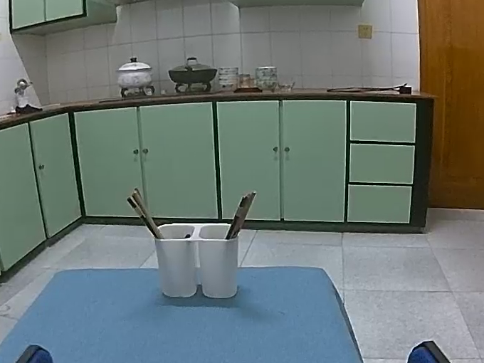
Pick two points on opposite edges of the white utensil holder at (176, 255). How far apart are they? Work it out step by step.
Actual span ≈ 13.8 cm
Opposite edges: (175, 223), (176, 297)
Span in pixels = sqrt((176 - 175)^2 + (297 - 223)^2) = 74 px
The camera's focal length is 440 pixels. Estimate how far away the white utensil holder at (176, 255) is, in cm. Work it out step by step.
Depth = focal length * actual span / span in pixels = 440 * 13.8 / 74 = 82.1 cm
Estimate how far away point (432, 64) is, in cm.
255.1
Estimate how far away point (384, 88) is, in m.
2.60
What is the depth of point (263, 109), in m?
2.35
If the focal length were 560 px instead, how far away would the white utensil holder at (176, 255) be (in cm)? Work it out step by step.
Depth = focal length * actual span / span in pixels = 560 * 13.8 / 74 = 104.4 cm
